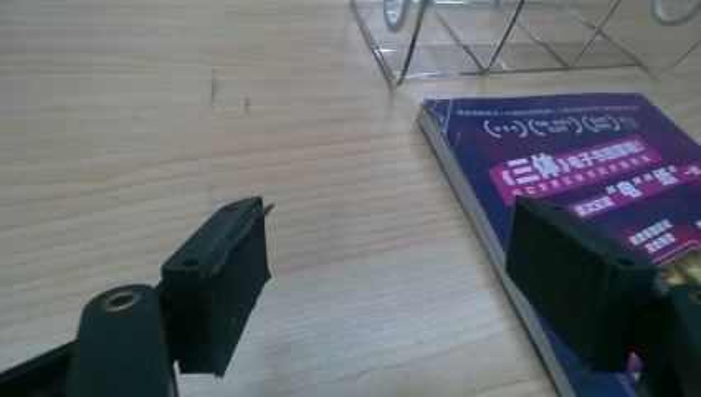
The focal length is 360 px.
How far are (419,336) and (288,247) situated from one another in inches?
2.75

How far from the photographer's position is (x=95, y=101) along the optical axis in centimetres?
20.7

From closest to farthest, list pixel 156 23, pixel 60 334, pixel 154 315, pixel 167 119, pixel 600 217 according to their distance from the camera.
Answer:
1. pixel 154 315
2. pixel 60 334
3. pixel 600 217
4. pixel 167 119
5. pixel 156 23

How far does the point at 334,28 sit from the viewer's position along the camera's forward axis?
0.288 metres

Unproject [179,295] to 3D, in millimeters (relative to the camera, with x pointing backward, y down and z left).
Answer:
(-67, 18, 32)

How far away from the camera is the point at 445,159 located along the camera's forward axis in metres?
0.202

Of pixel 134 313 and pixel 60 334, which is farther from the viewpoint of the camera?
pixel 60 334

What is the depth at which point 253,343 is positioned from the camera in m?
0.142

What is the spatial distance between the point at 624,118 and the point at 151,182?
29.9cm

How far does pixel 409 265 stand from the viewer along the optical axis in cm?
17.0

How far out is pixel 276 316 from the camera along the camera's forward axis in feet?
0.488

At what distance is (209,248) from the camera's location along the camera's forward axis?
73mm

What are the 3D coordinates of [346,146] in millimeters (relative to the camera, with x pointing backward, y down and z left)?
(-210, -30, 1)

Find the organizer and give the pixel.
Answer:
[397,70]

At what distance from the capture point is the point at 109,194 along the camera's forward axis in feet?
0.564

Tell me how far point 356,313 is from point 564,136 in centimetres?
17.1

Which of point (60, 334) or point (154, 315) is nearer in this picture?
point (154, 315)

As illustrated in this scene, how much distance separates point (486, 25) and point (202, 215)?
0.980 feet
